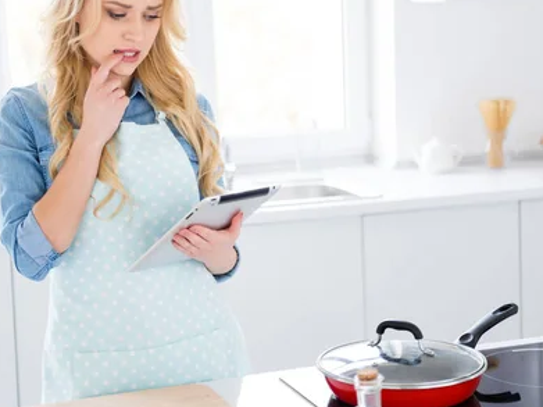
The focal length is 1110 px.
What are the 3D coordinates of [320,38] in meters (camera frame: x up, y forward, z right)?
(0.61, 4.07, 0.18)

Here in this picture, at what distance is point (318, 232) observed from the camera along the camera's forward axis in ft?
10.8

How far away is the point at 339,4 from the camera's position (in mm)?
4055

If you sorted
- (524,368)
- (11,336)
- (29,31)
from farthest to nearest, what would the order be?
(29,31) → (11,336) → (524,368)

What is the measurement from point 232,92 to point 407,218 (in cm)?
90

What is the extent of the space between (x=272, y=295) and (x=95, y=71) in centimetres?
139

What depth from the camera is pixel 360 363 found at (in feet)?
5.48

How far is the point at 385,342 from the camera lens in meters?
1.74

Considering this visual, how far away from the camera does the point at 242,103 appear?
3970 millimetres

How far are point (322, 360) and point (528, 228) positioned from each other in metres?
1.96

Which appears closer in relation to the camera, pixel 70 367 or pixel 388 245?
pixel 70 367

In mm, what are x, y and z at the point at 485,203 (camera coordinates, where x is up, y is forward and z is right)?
(0, 3456, 661)

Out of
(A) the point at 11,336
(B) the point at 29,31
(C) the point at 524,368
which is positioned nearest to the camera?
(C) the point at 524,368

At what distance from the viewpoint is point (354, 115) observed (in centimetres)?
414

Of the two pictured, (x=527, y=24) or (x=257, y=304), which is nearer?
(x=257, y=304)

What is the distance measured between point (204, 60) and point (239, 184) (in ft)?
1.48

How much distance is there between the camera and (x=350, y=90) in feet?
13.5

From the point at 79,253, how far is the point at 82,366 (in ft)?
0.65

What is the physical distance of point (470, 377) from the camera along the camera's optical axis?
1601 mm

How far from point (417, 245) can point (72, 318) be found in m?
1.64

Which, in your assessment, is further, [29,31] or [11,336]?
[29,31]

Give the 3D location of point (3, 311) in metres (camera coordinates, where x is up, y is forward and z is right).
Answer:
(-0.30, 3.04, -0.74)

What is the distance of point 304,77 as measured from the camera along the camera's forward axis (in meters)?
4.08
